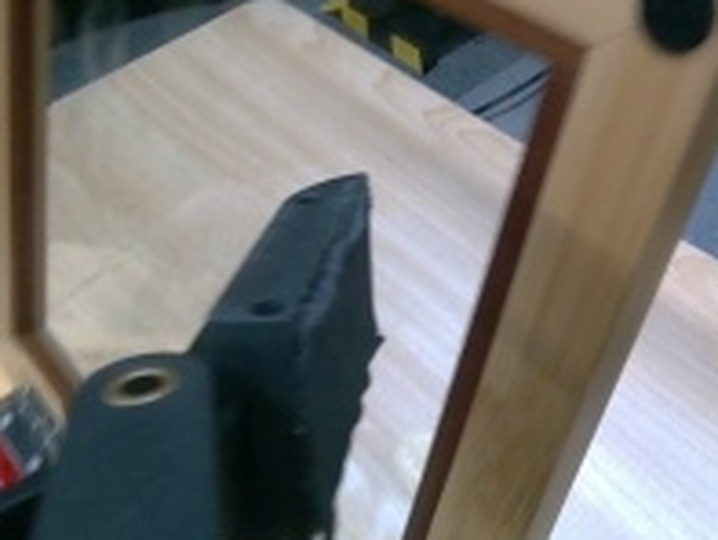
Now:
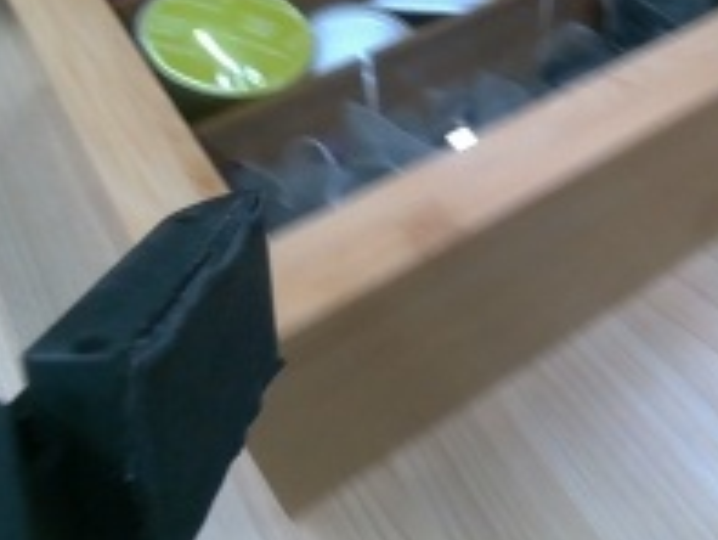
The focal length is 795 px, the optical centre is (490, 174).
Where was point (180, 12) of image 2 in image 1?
out of view
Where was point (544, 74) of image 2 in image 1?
out of view
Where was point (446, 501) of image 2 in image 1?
out of view
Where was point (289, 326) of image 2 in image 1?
out of view
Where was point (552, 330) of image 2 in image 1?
out of view
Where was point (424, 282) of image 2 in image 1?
out of view
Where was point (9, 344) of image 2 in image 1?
out of view
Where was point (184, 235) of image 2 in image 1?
on the gripper
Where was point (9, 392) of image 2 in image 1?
out of view
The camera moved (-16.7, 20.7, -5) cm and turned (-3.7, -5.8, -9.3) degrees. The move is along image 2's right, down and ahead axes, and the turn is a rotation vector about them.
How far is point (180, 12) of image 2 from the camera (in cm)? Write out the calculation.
In image 1: out of view, so can't triangulate
Depth: about 25.0 cm
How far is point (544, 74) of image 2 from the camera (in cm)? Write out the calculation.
In image 1: out of view, so can't triangulate
Depth: about 27.7 cm
